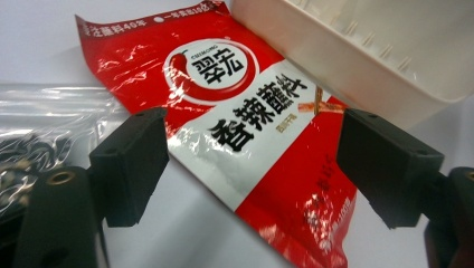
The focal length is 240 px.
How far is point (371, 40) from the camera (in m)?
0.30
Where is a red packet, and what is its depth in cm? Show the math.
Pixel: (180, 59)
Endpoints: (136, 20), (350, 218)
Apparent size = √((350 - 136)² + (218 - 20)²) = 292 px
Physical size ≈ 21.3 cm
Depth = focal length × physical size / apparent size = 240 × 21.3 / 292 = 17.5 cm
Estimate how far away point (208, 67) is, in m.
0.19
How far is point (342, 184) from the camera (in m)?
0.15
